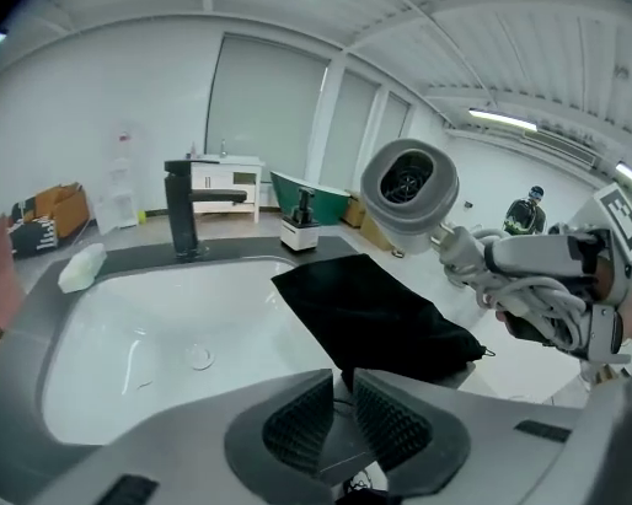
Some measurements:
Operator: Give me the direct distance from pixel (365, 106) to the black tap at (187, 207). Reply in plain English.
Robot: Going straight from pixel (365, 106) to the black tap at (187, 207) covers 3.76 m.
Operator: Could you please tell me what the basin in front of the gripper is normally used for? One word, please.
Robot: Washing
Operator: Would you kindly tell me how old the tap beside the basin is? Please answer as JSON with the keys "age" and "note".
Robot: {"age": null, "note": "The tap's age can't be told from the photo."}
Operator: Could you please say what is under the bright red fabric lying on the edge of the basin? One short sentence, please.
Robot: The fabric on the basin's edge is black, not red.
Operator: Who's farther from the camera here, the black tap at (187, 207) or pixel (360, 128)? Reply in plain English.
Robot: Of the pair the black tap at (187, 207) and pixel (360, 128), the one farther out is pixel (360, 128).
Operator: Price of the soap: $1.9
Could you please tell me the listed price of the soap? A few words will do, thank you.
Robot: It is $1.9.
